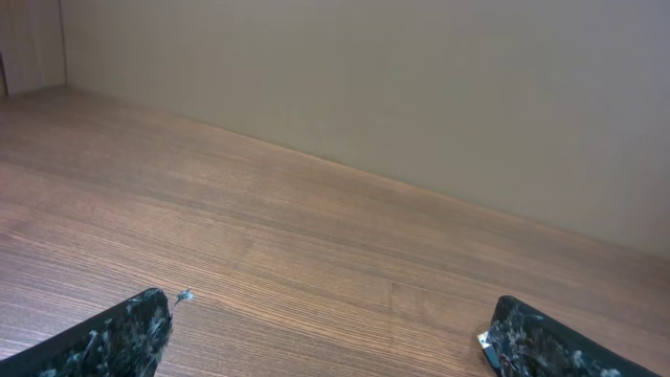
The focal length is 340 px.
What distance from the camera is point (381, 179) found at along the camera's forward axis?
622 millimetres

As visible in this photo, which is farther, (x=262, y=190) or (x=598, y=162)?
(x=598, y=162)

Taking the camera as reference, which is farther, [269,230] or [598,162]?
[598,162]

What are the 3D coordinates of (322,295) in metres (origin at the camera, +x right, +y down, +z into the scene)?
(-0.013, 0.106, 0.341)

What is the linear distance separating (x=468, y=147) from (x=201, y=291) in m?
0.486

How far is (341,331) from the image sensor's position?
309mm

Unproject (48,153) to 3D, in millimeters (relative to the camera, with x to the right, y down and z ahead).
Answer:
(-362, -45, 422)

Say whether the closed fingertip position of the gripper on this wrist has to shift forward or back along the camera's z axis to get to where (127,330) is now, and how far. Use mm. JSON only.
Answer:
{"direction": "back", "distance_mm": 19}

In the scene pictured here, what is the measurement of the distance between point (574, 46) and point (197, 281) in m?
0.601

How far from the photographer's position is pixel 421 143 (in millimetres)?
603

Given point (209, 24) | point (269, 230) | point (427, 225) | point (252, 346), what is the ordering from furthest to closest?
point (209, 24)
point (427, 225)
point (269, 230)
point (252, 346)

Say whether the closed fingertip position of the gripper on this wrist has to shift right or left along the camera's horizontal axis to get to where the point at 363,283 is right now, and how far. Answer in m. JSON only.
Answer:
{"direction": "right", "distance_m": 0.031}

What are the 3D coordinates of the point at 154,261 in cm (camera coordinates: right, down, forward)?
(-17.3, 6.8, 32.1)

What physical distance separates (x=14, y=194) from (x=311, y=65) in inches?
16.58

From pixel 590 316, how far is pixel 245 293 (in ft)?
1.414

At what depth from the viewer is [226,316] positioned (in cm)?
29.0

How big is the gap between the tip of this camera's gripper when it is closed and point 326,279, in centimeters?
27.5

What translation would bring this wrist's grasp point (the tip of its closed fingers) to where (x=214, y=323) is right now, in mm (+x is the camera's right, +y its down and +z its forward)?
(-101, 78, 187)

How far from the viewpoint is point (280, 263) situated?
1.195 ft

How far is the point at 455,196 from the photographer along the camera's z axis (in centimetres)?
64.0

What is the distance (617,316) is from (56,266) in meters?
0.640

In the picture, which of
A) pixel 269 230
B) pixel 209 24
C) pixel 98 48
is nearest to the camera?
pixel 269 230

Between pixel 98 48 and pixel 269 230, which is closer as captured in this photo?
pixel 269 230

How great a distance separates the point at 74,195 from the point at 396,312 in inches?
14.54

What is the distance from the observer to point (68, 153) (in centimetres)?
43.3

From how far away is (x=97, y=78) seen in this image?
62.2 centimetres

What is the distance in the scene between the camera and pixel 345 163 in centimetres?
63.7
